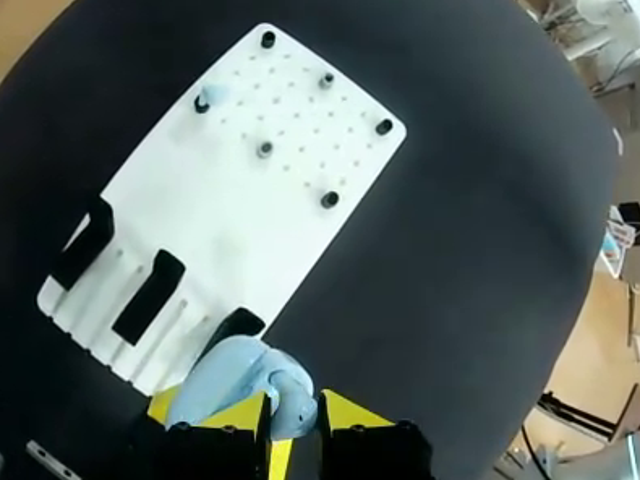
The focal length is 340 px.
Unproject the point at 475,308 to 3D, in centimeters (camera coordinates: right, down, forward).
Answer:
(14.7, 6.2, 29.6)

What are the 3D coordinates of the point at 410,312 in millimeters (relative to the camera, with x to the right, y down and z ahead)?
(76, 59, 277)

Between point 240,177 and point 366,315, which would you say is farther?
point 366,315

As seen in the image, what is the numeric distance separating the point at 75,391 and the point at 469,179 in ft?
1.275

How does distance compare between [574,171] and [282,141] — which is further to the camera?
[574,171]

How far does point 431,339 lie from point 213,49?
31.1cm

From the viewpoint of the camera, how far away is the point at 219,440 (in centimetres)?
8.0

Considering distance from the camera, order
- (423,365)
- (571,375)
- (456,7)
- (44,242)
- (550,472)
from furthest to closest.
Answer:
1. (571,375)
2. (550,472)
3. (456,7)
4. (423,365)
5. (44,242)

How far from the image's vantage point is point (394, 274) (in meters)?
0.274

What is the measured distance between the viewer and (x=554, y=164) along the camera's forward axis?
34.7cm

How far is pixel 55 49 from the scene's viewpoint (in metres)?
0.207

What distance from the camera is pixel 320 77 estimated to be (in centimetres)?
26.4

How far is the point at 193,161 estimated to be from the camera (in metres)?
0.233

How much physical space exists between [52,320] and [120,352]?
0.064m

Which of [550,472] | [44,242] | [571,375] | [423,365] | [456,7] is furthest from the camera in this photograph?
[571,375]

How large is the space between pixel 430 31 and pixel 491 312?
0.981 feet

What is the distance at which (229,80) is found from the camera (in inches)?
9.58

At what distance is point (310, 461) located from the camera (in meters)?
0.243

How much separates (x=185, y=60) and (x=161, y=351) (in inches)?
8.99

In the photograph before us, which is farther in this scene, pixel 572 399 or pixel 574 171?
pixel 572 399

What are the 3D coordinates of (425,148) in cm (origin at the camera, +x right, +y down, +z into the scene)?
(9.4, -8.3, 29.1)

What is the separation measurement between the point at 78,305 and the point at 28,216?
8.7cm

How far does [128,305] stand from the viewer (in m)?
0.196
